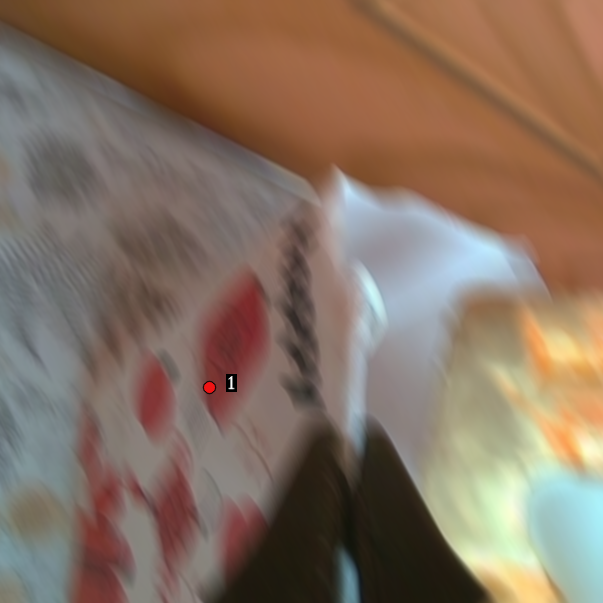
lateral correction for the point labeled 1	Left.
